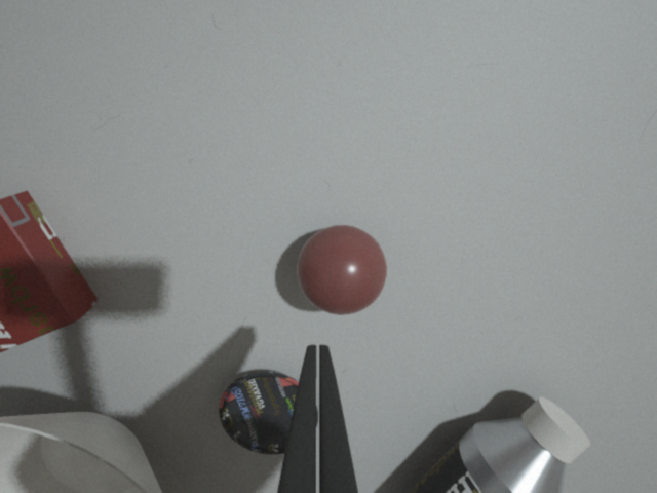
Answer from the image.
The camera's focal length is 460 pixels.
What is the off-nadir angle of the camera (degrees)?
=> 19°
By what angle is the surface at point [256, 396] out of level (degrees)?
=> 0°
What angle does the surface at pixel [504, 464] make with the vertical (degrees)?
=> 32°
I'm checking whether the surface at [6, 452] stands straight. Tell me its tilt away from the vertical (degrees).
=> 37°
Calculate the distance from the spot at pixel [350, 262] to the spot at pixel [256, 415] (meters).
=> 0.130 metres
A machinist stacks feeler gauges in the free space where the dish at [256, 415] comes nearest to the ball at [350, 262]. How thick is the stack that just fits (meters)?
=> 0.055 metres
